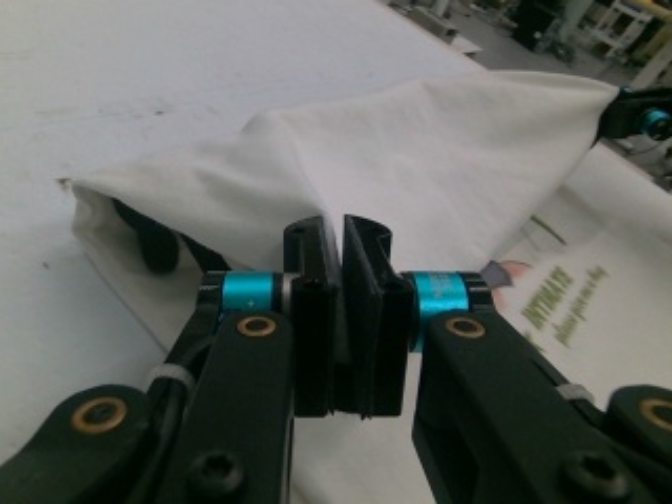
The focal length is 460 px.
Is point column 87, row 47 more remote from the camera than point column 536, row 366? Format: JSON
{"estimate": true}

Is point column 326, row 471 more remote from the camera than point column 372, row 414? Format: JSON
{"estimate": true}

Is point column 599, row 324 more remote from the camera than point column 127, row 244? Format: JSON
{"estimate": true}

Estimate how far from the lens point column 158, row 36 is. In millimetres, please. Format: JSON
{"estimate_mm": 292}

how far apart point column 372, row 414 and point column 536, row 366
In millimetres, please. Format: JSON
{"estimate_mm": 31}

